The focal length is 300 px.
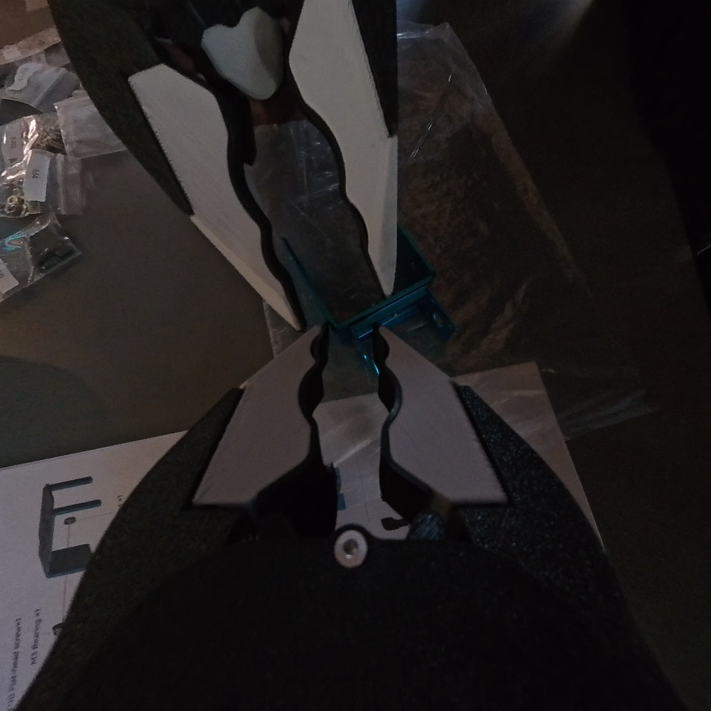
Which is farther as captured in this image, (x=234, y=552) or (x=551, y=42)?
(x=551, y=42)

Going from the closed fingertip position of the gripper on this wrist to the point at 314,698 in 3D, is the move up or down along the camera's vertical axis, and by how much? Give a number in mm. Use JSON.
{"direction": "down", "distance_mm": 57}

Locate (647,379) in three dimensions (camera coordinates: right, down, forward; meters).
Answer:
(0.149, 0.012, 0.152)

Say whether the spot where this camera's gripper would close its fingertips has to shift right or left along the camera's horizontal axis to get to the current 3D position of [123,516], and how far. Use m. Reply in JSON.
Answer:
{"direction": "left", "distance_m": 0.046}

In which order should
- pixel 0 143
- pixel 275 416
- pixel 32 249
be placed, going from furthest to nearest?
pixel 0 143, pixel 32 249, pixel 275 416

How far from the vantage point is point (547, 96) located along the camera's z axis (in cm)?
20.4

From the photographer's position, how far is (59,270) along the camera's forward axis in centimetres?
17.7

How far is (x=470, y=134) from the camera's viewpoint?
0.644 feet

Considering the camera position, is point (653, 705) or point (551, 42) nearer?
point (653, 705)

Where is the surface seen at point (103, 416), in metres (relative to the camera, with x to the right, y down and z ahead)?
(-0.130, 0.032, 0.154)

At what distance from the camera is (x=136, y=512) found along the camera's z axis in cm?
6.0

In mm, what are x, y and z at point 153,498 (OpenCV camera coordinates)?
(-43, 30, 63)

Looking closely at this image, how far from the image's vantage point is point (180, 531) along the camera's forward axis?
58mm

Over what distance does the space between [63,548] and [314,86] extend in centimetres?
21.9

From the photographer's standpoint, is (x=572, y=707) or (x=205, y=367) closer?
(x=572, y=707)

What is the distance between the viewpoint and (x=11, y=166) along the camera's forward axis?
194 millimetres

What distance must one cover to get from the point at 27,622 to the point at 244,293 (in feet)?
0.58

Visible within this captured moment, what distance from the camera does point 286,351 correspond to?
0.11 meters

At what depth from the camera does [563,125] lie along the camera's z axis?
196 mm

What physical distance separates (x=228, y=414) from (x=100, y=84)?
0.363ft

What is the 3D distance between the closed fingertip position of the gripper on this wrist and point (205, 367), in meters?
0.08

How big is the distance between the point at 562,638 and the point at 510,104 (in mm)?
275

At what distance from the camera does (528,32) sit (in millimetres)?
220

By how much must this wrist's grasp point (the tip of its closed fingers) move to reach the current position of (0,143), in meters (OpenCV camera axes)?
(-0.239, -0.128, 0.048)

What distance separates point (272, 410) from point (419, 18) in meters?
0.31

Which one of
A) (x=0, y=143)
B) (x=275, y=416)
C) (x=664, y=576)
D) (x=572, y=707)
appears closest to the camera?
(x=572, y=707)

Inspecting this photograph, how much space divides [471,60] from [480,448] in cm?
27.8
